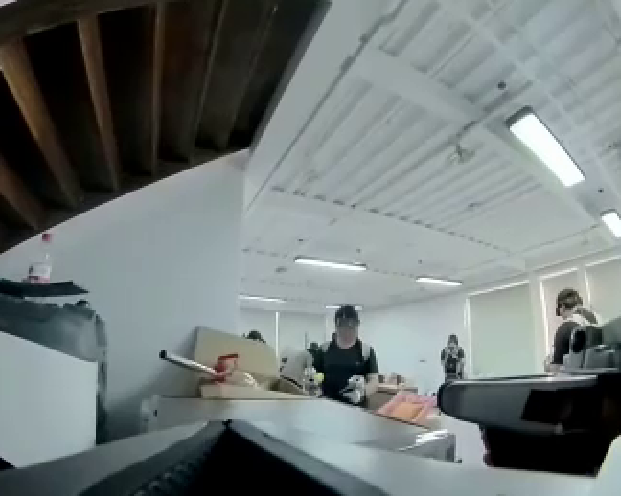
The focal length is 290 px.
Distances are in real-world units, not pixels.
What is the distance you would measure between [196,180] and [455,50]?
6.344 feet

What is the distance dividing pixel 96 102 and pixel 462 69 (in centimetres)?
217.4

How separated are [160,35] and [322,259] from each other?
13.757 ft

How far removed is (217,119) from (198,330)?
4.567ft

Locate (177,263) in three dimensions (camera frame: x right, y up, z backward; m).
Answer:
(-0.863, -0.090, -1.753)

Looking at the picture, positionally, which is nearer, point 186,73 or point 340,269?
point 186,73

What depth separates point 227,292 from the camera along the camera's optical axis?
6.287 feet

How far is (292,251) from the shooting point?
187.22 inches

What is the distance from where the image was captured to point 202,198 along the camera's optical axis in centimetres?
197.4

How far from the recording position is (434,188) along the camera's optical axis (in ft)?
10.767

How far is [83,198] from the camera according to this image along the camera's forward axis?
1.465 meters

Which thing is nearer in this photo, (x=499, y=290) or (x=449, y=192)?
(x=449, y=192)

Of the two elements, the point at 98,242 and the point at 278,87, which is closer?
the point at 98,242

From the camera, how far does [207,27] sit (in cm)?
103.7

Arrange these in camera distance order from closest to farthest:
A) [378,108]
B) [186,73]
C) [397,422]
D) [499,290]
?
1. [397,422]
2. [186,73]
3. [378,108]
4. [499,290]

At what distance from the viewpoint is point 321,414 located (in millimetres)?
709

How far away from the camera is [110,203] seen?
1586 millimetres

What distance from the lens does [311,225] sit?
392.2cm

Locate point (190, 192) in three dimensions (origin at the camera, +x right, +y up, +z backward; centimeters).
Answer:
(-83.2, 41.5, -193.2)

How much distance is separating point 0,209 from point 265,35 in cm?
164.7

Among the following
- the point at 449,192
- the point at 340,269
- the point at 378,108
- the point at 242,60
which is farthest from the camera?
the point at 340,269

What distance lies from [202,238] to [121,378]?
1072mm

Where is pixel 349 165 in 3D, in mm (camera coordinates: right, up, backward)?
(389, 788, -2839)
